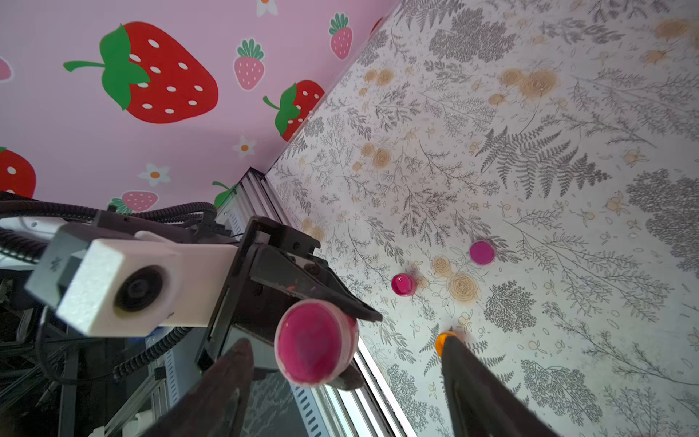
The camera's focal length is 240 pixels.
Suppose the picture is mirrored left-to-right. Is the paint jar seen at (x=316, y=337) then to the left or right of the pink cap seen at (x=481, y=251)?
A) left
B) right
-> B
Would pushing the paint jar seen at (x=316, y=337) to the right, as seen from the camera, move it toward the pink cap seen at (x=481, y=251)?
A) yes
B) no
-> A
